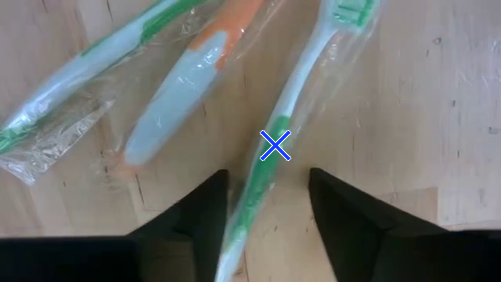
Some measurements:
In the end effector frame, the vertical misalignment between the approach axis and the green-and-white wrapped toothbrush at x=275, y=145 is 2.2 cm up.
